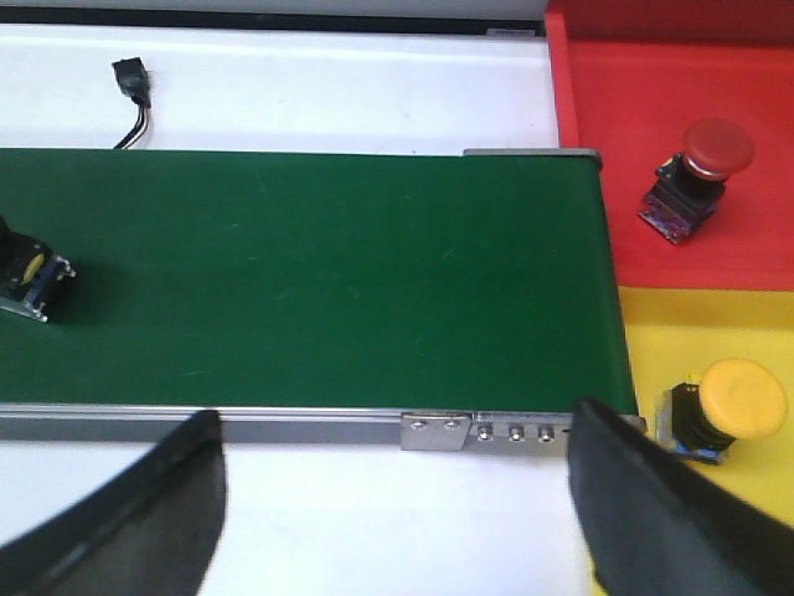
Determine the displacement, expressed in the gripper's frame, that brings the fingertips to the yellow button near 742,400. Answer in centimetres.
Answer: right: 15.2, down: 7.5 and forward: 14.3
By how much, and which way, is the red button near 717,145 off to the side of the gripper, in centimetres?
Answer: right: 17.6
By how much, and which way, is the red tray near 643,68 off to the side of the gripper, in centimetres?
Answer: right: 18.6
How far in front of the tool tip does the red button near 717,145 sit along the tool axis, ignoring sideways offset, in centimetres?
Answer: 25.1
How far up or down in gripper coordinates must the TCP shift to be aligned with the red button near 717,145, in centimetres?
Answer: up: 2.2
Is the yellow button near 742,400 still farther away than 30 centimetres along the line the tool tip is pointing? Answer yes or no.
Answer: No
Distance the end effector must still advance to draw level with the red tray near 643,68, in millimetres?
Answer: 402
